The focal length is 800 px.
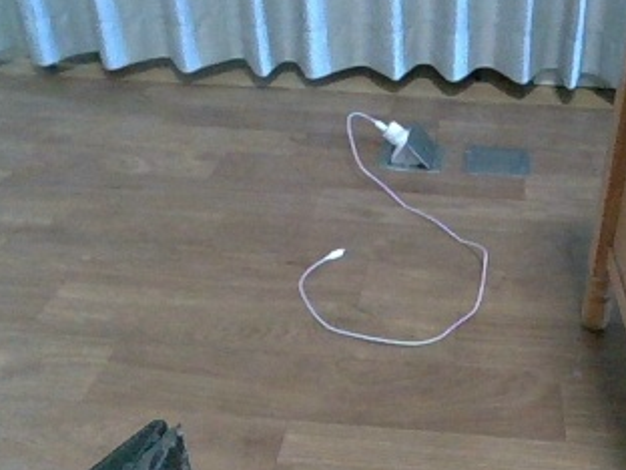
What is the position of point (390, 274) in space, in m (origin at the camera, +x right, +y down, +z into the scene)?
(0.111, 0.056, 1.136)

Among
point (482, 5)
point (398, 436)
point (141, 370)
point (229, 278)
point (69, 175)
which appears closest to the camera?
point (398, 436)

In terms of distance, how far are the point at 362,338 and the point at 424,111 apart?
2.595ft

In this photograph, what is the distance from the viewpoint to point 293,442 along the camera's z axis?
855 millimetres

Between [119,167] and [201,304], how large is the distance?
0.468 metres

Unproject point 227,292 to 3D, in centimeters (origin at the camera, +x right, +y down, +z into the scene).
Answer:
(-11.3, 7.9, 111.1)

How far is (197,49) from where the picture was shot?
182.4cm

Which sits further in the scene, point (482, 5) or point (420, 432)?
point (482, 5)

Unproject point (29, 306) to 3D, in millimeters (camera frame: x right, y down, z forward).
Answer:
(-367, 95, 1103)

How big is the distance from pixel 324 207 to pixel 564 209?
1.292 feet

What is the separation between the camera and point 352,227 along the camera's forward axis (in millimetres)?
1257

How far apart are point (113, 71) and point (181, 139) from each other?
16.53 inches

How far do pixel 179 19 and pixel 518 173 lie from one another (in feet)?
2.649

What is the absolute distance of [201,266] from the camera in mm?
1170

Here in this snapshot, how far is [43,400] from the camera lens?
37.03 inches

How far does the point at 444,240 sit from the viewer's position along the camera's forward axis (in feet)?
3.970

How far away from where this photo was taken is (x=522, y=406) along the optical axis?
88.0cm

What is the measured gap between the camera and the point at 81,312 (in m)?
1.084

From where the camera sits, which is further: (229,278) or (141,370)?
(229,278)

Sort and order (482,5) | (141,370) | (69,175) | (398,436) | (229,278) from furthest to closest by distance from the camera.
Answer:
(482,5)
(69,175)
(229,278)
(141,370)
(398,436)

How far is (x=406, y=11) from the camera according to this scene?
5.614 feet

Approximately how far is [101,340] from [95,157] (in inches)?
21.83
